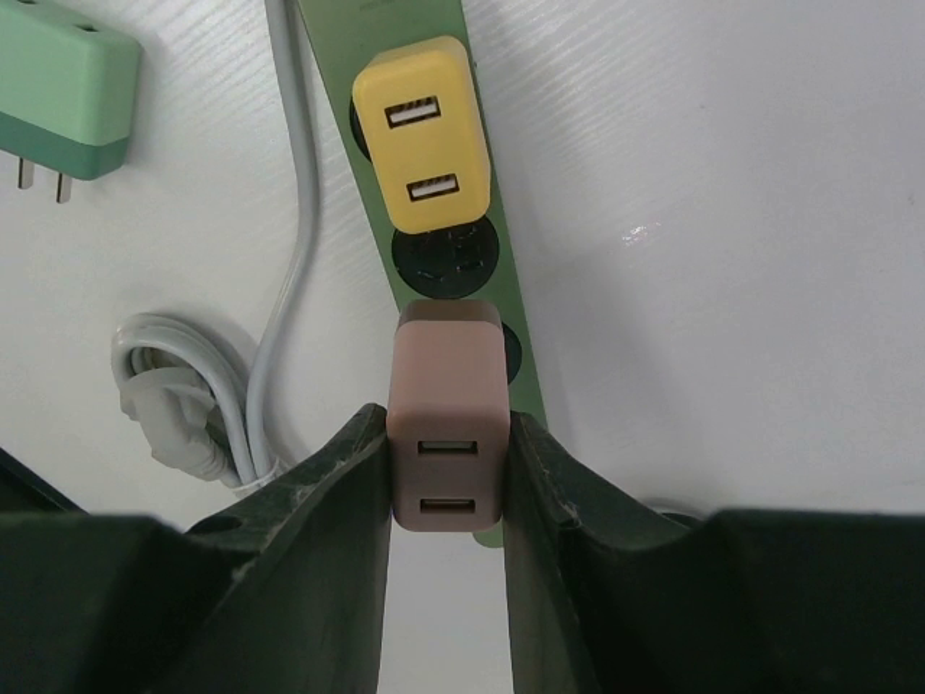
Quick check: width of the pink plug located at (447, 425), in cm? 2.5 cm
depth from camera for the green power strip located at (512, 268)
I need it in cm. 19.9 cm
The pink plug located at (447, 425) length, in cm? 5.5 cm
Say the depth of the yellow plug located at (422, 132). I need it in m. 0.129 m
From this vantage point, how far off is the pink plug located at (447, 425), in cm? 11.8 cm
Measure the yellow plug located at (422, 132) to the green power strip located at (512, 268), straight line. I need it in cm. 7.9 cm
